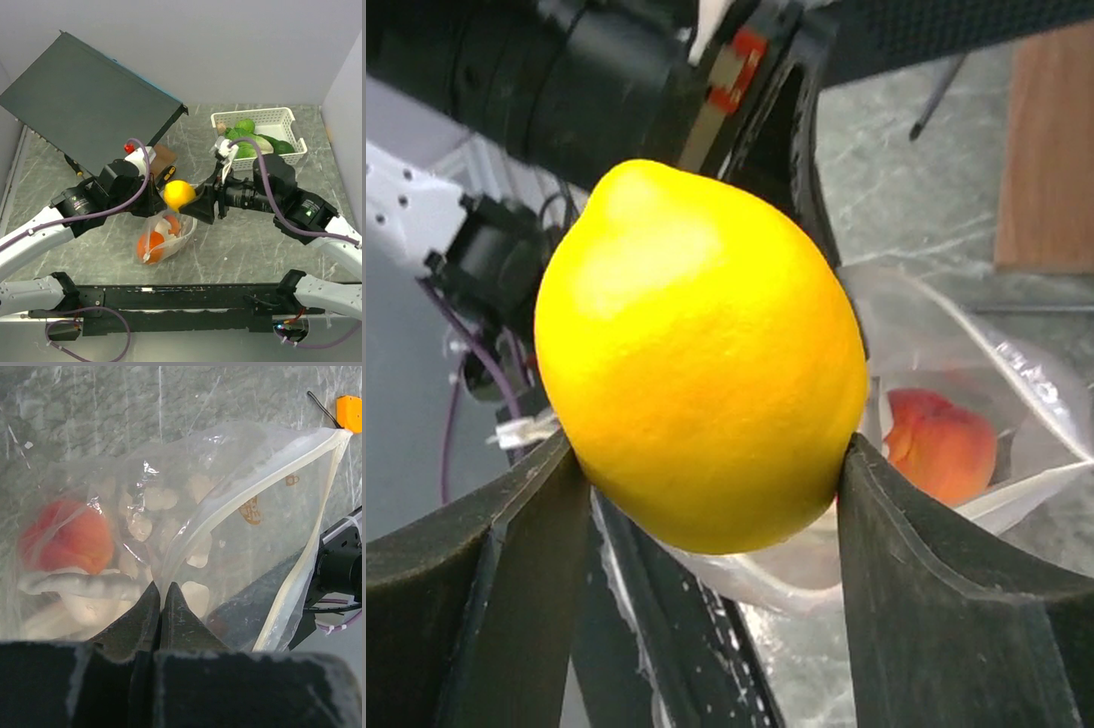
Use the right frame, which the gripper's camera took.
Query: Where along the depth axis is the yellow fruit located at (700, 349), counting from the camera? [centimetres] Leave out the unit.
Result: 11.6
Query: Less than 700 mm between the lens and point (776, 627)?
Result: Yes
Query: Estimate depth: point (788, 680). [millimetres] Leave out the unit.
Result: 412
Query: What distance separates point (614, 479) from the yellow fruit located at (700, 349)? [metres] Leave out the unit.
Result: 0.030
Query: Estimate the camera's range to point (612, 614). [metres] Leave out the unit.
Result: 0.464
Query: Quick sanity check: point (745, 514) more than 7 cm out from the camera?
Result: Yes
